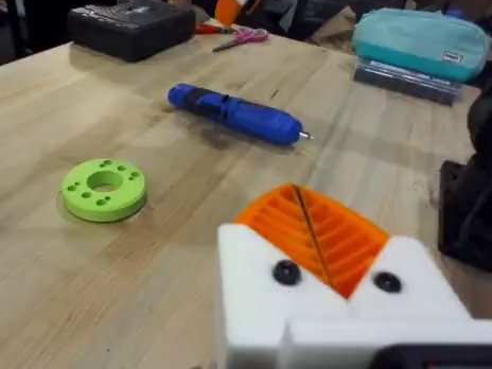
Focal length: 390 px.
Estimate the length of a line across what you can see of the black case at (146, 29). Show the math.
True span ≈ 26.5 cm
Endpoints: (68, 29), (194, 29)
Span in the image = 194 − 68 = 126 px
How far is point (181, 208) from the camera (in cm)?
42.0
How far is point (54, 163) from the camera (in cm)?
45.7
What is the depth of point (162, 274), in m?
0.347
